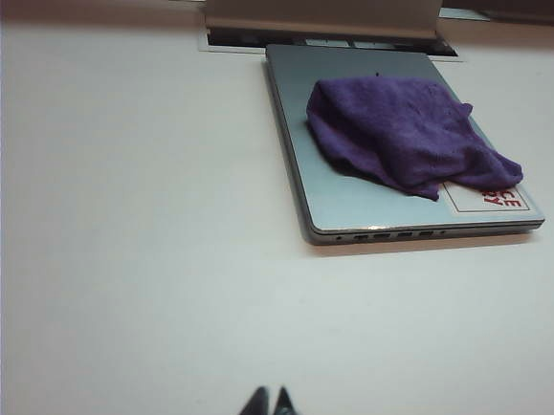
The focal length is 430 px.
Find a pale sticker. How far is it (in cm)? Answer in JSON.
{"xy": [488, 198], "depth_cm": 42.3}
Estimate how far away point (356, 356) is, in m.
0.31
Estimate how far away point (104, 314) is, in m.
0.31
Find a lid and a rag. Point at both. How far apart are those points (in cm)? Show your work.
Lid: at (344, 196), depth ≈ 39.5 cm
Rag: at (408, 133), depth ≈ 41.2 cm
Offset across the image ≈ 8.6 cm
Depth offset = 41.2 − 39.5 = 1.7 cm
Distance = √(offset across the image² + depth offset²) = √(8.6² + 1.7²) = 8.8 cm
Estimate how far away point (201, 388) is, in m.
0.28
